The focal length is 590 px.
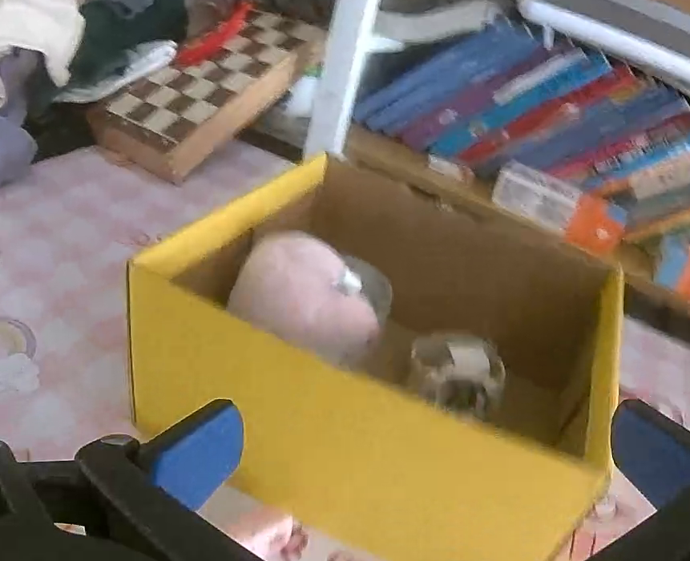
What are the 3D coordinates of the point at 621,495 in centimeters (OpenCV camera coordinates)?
(18.7, 15.1, 36.4)

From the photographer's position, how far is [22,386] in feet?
1.129

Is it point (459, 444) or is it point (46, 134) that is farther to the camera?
point (46, 134)

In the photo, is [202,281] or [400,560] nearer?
[400,560]

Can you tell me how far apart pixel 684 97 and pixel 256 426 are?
0.552 metres

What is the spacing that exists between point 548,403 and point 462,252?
13.5cm

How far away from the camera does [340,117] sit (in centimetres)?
67.3

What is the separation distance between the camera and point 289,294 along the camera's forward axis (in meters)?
0.322

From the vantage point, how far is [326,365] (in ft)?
0.812

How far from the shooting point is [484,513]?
251 mm

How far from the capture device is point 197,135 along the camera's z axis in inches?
23.73

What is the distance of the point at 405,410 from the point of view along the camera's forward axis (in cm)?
24.0

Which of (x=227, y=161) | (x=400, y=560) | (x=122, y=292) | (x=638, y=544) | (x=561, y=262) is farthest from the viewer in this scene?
(x=227, y=161)

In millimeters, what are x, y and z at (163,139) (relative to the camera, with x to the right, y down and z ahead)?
(-189, -142, 587)

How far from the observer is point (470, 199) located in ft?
2.126

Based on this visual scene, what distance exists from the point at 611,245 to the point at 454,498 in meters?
0.435

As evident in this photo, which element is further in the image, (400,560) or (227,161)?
(227,161)

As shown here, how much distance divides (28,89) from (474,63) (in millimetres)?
519

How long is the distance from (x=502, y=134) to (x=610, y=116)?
12.9 cm

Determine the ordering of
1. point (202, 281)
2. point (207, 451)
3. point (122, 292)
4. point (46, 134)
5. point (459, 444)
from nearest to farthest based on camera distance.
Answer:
point (207, 451), point (459, 444), point (202, 281), point (122, 292), point (46, 134)

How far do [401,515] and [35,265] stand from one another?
353 mm

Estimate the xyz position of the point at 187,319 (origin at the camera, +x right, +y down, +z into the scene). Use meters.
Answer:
(-0.074, 0.018, 0.273)

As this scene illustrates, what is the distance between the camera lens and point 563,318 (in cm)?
41.9
